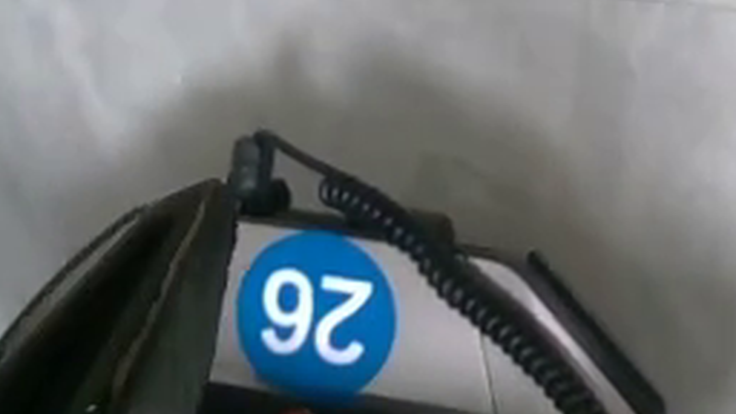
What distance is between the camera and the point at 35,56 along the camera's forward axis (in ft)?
3.056

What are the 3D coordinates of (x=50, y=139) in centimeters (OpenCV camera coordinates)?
(-28.6, -6.2, 92.9)

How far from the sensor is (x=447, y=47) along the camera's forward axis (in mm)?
801

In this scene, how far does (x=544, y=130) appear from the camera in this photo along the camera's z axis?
77.8 cm

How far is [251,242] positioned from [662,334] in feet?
1.210

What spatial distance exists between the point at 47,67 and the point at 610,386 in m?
0.633

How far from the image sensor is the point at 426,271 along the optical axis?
538 mm

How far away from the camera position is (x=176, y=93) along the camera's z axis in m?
0.885

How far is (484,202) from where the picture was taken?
0.798m

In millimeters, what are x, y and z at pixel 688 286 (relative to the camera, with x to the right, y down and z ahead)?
(265, 65, 747)

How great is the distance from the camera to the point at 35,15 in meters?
0.930

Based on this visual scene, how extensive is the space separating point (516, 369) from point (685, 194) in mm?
299

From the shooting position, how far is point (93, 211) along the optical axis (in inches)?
35.94

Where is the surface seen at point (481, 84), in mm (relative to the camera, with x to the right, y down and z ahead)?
(98, -104, 794)

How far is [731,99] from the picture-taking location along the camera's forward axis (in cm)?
72.7

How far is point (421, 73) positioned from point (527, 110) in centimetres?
9.7
